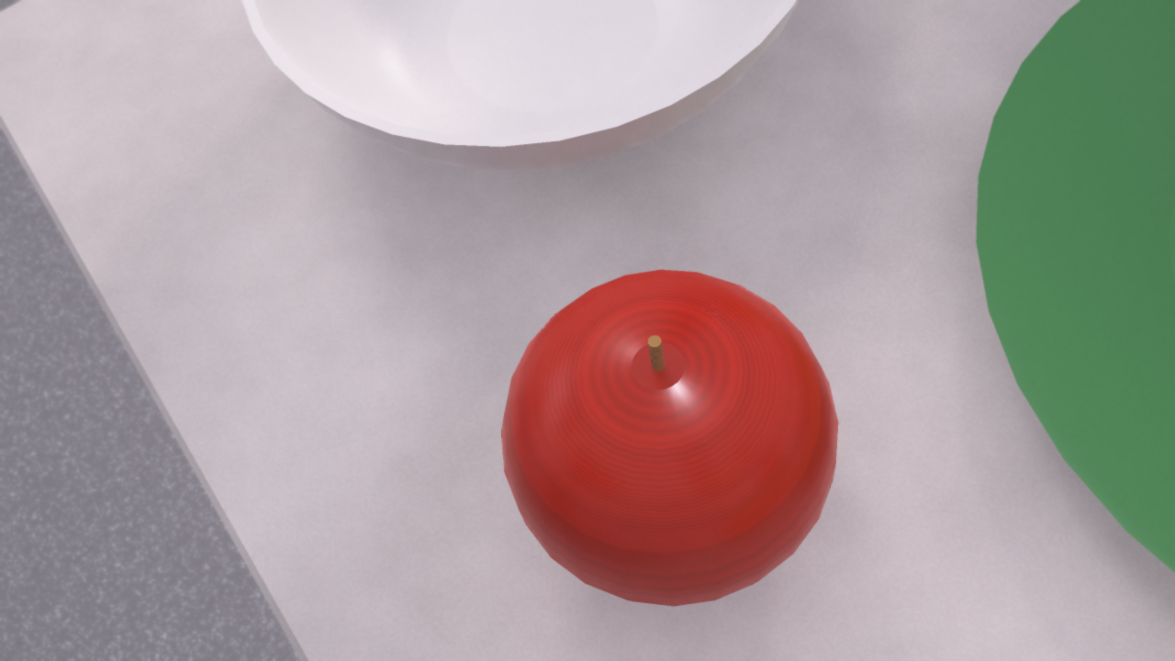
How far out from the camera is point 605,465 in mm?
227

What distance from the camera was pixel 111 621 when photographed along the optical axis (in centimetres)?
95.2

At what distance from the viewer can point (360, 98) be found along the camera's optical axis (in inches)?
13.06

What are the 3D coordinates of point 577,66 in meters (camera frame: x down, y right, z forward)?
(-0.078, -0.003, 0.351)

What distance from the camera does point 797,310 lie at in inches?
12.12

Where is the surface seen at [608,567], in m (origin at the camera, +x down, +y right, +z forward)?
(0.047, 0.004, 0.236)

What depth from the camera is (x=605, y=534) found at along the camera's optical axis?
0.757 ft

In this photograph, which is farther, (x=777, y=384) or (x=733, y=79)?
(x=733, y=79)

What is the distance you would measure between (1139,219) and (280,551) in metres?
0.231

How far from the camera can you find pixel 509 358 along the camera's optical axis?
311 millimetres

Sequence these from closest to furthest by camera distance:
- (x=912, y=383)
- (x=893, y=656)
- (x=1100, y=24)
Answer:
(x=893, y=656)
(x=912, y=383)
(x=1100, y=24)

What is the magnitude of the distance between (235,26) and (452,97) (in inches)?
3.34

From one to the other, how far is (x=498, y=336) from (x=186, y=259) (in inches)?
3.80

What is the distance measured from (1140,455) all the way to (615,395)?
124mm

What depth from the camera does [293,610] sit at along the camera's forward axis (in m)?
0.285

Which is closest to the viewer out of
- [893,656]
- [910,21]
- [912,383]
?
[893,656]

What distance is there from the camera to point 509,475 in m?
0.251

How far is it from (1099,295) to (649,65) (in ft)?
0.458

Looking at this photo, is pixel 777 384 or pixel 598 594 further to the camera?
pixel 598 594

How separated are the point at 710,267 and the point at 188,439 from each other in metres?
0.144

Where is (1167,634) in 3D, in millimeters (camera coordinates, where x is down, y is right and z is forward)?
(66, 126, 259)

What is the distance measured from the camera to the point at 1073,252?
0.963 feet

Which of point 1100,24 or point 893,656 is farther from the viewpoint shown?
point 1100,24
